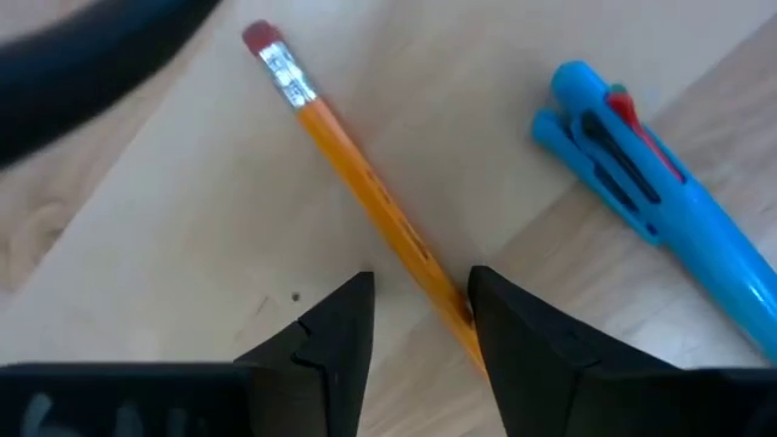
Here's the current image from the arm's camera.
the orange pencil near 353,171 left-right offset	Left 1.9 cm
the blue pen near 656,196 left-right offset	Right 4.9 cm
